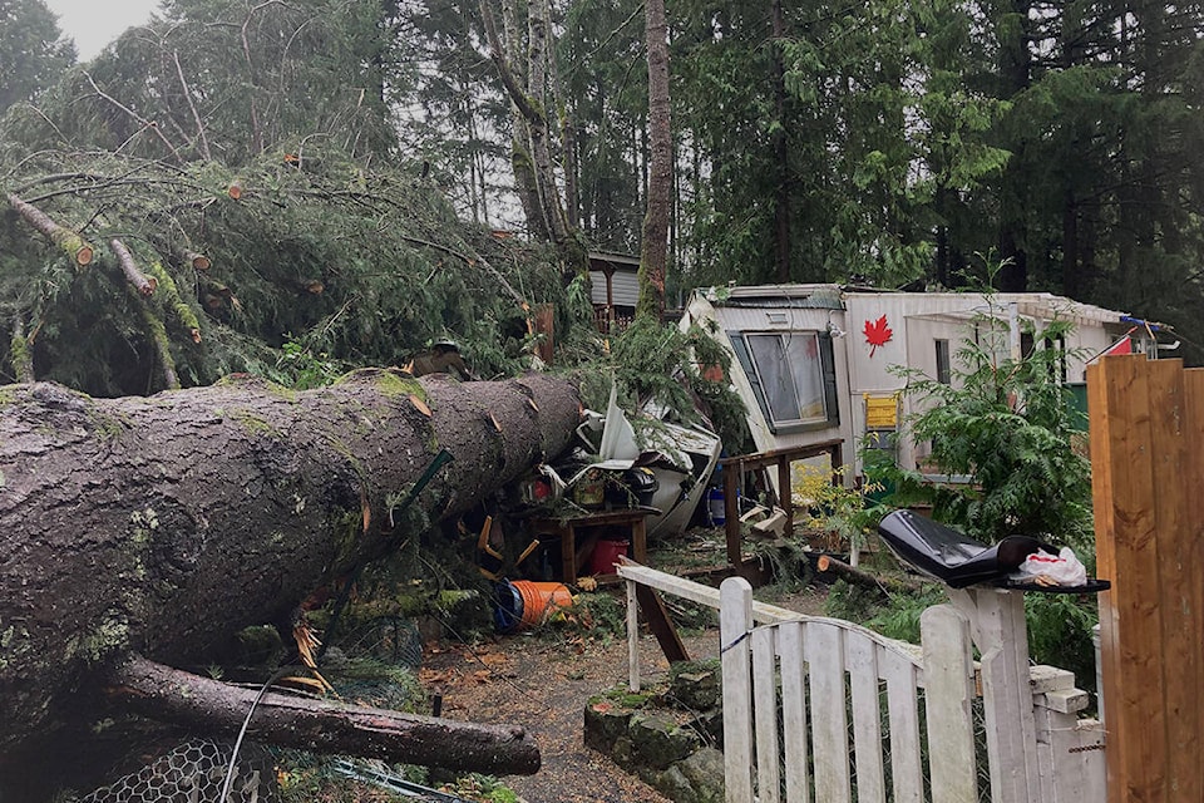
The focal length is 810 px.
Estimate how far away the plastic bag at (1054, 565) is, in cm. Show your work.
Endpoints: (1013, 578), (1087, 577)
Real span ≈ 15.3 cm
Span in pixels = √((1087 - 1013)² + (578 - 577)²) = 74 px
Distance = focal length · real span / span in pixels = 810 · 15.3 / 74 = 167.5 cm
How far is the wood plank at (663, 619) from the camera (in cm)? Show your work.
Endpoints: (639, 583), (679, 662)
Real span ≈ 43.3 cm
Span in pixels = √((679 - 639)² + (662 - 583)²) = 89 px
Distance = focal length · real span / span in pixels = 810 · 43.3 / 89 = 394.1 cm
